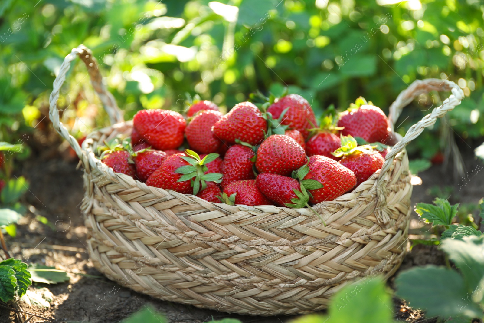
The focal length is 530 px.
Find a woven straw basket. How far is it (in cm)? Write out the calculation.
Location: (244, 234)
Edge pixels: (87, 222), (407, 231)
Size in pixels = √((407 - 87)² + (231 - 222)²) = 320 px
True size ≈ 24.2 cm
Distance from the camera = focal length · true size / size in pixels = 530 · 24.2 / 320 = 40.1 cm
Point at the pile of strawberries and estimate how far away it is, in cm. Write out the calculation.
Location: (253, 152)
Edge pixels: (100, 156), (387, 148)
Size in pixels = √((387 - 100)² + (156 - 148)²) = 287 px
True size ≈ 23.8 cm
Distance from the camera = focal length · true size / size in pixels = 530 · 23.8 / 287 = 44.0 cm
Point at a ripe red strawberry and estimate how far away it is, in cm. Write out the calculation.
Location: (329, 179)
Edge pixels: (308, 164), (347, 190)
Size in pixels = √((347 - 308)² + (190 - 164)²) = 47 px
True size ≈ 3.6 cm
Distance from the camera = focal length · true size / size in pixels = 530 · 3.6 / 47 = 40.6 cm
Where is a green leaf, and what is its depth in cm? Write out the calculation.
Location: (47, 274)
Edge pixels: (27, 269), (69, 278)
Size in pixels = √((69 - 27)² + (278 - 269)²) = 43 px
True size ≈ 3.6 cm
Distance from the camera = focal length · true size / size in pixels = 530 · 3.6 / 43 = 44.4 cm
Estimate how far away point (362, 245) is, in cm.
40.9
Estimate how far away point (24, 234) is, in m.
0.537
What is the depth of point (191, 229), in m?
0.393
